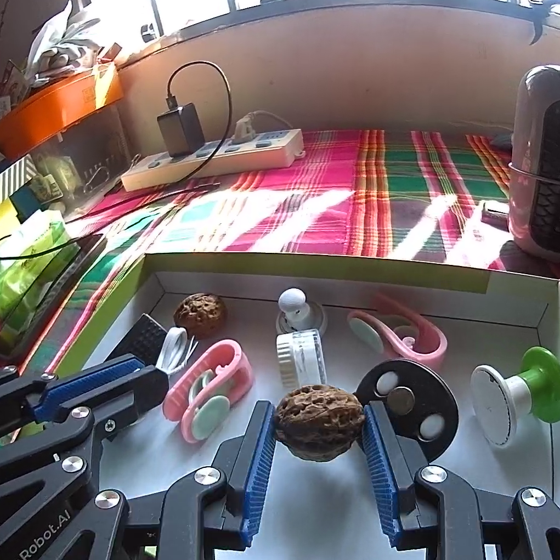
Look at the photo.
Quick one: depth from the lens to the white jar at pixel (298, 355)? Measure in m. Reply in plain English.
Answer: Looking through the camera, the white jar at pixel (298, 355) is about 0.138 m away.
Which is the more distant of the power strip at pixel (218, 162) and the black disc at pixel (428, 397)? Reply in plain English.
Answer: Of the two, the power strip at pixel (218, 162) and the black disc at pixel (428, 397), the farther is the power strip.
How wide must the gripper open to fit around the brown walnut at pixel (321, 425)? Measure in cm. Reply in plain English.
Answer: In reality, the brown walnut at pixel (321, 425) is 3.0 cm wide.
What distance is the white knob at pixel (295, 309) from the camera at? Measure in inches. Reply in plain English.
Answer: Along the camera's viewing axis, the white knob at pixel (295, 309) is 5.9 in out.
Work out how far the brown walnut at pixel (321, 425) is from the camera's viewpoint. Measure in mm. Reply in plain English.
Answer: The distance between the lens and the brown walnut at pixel (321, 425) is 105 mm.
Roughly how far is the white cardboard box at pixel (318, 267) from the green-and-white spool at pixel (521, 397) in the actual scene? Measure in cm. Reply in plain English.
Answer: The green-and-white spool at pixel (521, 397) lies at a distance from the white cardboard box at pixel (318, 267) of about 11.3 cm.
